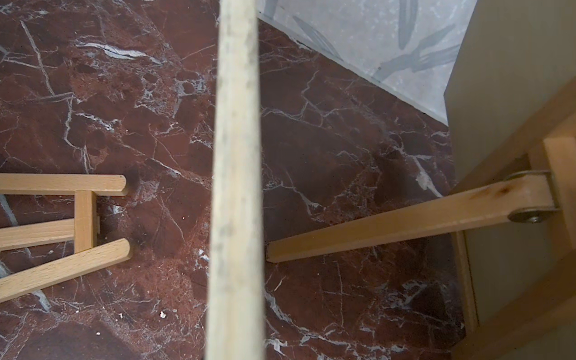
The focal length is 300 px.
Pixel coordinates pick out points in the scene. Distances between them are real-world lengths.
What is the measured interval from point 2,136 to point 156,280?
257mm

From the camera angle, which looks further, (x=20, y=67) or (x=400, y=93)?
(x=400, y=93)

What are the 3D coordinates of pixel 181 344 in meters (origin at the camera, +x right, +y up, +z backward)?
(-0.108, -0.156, -0.288)

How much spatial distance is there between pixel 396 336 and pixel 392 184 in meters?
0.174

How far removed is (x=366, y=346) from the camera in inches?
13.43

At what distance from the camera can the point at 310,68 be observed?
48.3 centimetres

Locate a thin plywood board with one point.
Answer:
(233, 155)

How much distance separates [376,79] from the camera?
0.532 metres

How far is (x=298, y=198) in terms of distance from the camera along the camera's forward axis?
0.390 m

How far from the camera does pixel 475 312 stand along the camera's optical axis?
33.1 cm

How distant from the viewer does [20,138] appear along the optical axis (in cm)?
32.1

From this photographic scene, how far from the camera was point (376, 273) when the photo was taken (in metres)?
0.378

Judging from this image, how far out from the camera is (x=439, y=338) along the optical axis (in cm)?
36.7

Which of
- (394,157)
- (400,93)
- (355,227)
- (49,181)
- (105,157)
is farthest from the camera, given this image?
(400,93)

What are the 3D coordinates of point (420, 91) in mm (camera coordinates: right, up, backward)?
(191, 122, -514)

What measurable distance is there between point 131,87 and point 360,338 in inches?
15.94

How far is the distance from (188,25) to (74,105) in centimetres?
20.7

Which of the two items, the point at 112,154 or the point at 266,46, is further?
the point at 266,46
